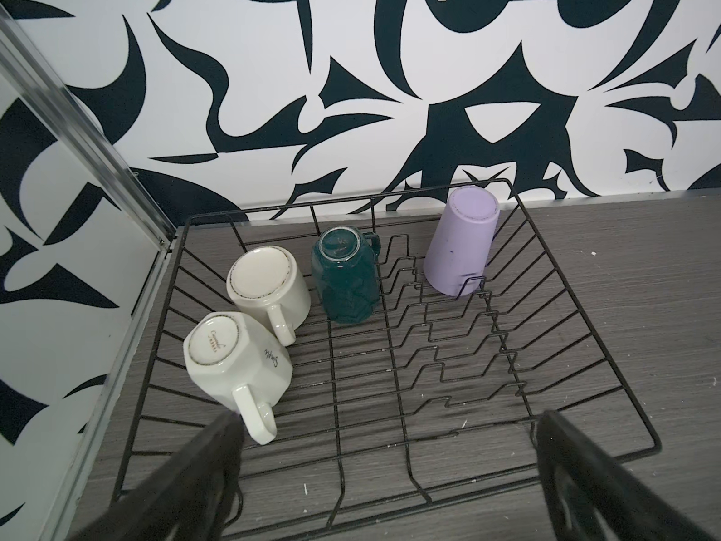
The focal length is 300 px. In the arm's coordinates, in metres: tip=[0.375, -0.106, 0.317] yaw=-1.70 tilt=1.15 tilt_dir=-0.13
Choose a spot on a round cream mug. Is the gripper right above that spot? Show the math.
Round cream mug: pixel (267, 287)
Spot straight below the gripper: (382, 495)
Offset right in the image ~ -0.129 m
Offset up in the image ~ 0.171 m
Image right, in the arm's axes = (cos(yaw), sin(yaw)) = (cos(-1.70), sin(-1.70)) = (-0.129, -0.992)
Image up, in the arm's axes = (-sin(yaw), cos(yaw)) = (0.992, -0.129)
Move = offset right * image right + offset up * image up = -0.129 * (-0.129, -0.992) + 0.171 * (0.992, -0.129) = (0.186, 0.106) m
Goal = tip + move = (0.375, -0.106) + (0.186, 0.106) = (0.561, 0.000) m
Distance to move = sqrt(0.186**2 + 0.106**2) = 0.214 m
Lined up (within 0.02 m)? 0.214 >= 0.02, so no
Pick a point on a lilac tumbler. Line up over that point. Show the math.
Lilac tumbler: pixel (460, 242)
Spot straight below the gripper: (382, 495)
Offset right in the image ~ 0.096 m
Offset up in the image ~ 0.231 m
Image right, in the arm's axes = (cos(yaw), sin(yaw)) = (cos(-1.70), sin(-1.70)) = (-0.129, -0.992)
Image up, in the arm's axes = (-sin(yaw), cos(yaw)) = (0.992, -0.129)
Move = offset right * image right + offset up * image up = 0.096 * (-0.129, -0.992) + 0.231 * (0.992, -0.129) = (0.217, -0.125) m
Goal = tip + move = (0.375, -0.106) + (0.217, -0.125) = (0.592, -0.231) m
Distance to move = sqrt(0.217**2 + (-0.125)**2) = 0.250 m
Lined up to begin with (within 0.02 m)? 0.250 >= 0.02, so no
